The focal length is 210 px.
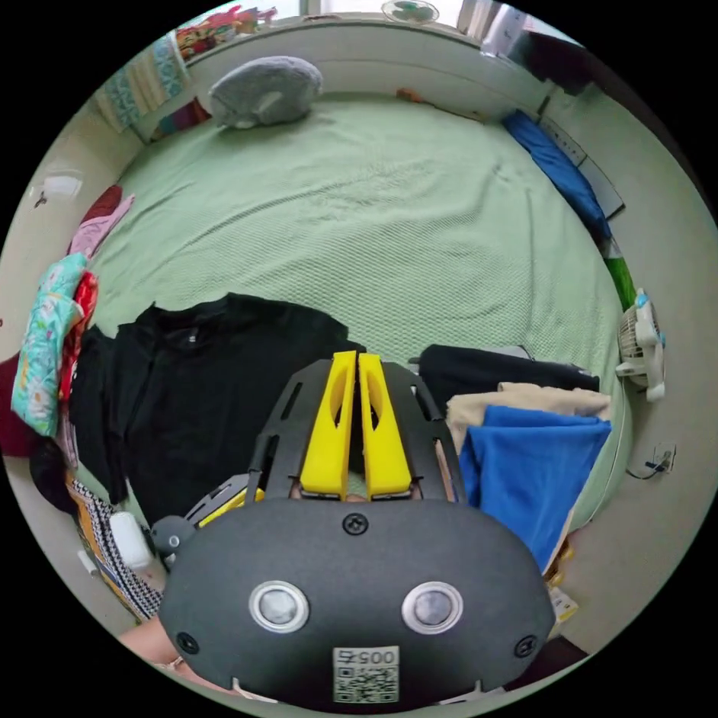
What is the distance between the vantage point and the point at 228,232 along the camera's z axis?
294 millimetres

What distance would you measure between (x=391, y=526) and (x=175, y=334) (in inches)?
14.40

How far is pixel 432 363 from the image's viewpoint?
194 mm

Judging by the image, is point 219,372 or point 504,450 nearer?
point 504,450

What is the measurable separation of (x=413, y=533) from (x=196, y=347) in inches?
12.96

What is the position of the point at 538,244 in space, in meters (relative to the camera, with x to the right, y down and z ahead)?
(0.367, -0.237, 0.304)

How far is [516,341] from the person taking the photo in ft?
0.866

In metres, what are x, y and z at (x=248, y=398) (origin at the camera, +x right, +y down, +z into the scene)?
(-0.143, 0.050, 0.252)

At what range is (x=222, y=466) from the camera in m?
0.240

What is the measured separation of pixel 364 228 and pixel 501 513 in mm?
366

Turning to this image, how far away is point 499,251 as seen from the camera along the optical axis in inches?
11.53

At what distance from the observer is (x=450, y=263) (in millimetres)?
283

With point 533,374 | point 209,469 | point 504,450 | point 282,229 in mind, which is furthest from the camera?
point 282,229

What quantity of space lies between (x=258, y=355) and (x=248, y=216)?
25.9 centimetres

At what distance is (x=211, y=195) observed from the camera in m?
0.313

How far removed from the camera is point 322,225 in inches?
11.59

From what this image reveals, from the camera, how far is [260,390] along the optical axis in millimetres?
254

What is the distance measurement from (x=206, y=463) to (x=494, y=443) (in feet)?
1.131

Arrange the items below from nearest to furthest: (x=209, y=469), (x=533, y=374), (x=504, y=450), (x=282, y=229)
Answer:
(x=504, y=450) → (x=533, y=374) → (x=209, y=469) → (x=282, y=229)

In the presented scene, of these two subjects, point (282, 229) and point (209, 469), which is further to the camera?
point (282, 229)

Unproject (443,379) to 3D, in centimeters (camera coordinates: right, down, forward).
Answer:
(7.8, 1.9, 18.6)

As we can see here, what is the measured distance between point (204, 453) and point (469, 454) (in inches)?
12.87
